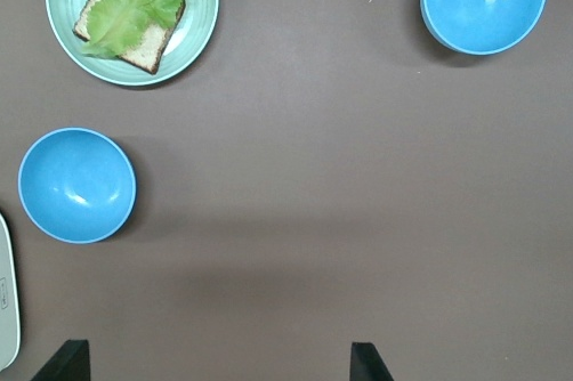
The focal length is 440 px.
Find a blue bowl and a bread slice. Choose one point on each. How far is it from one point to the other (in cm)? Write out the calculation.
Blue bowl: at (75, 175), depth ≈ 54.1 cm
Bread slice: at (146, 55), depth ≈ 51.6 cm
Offset across the image ≈ 16.8 cm
Depth offset = 54.1 - 51.6 = 2.5 cm
Distance = √(offset across the image² + depth offset²) = √(16.8² + 2.5²) = 17.0 cm
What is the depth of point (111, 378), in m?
0.592
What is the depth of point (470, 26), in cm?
52.2
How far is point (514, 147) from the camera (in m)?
0.550
